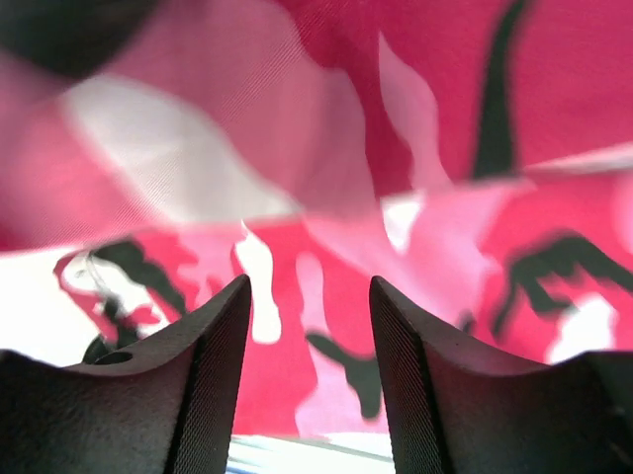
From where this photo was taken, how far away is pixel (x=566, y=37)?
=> 10.1cm.
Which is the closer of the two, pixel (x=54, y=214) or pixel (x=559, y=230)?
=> Pixel (x=54, y=214).
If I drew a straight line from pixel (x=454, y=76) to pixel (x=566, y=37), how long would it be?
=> 2.9cm.
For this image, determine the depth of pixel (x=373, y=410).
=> 27.2cm.
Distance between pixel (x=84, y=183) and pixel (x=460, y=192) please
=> 15.1cm.
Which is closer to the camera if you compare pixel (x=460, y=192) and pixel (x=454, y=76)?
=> Pixel (x=454, y=76).
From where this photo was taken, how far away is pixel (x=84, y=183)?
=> 12.8cm.
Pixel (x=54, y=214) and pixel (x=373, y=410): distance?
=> 23.0cm.
